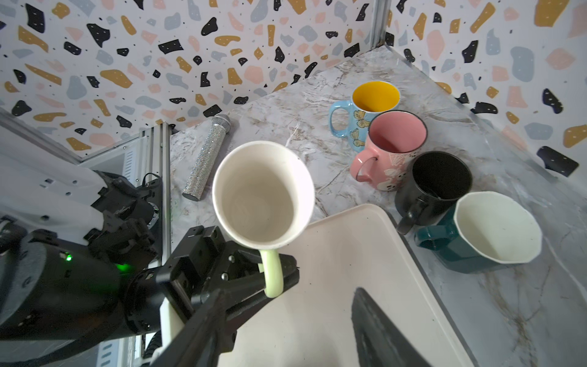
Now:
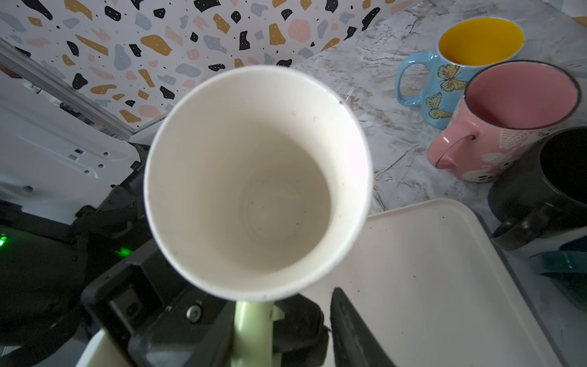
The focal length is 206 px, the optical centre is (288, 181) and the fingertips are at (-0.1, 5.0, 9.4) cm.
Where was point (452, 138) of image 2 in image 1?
[363, 159]
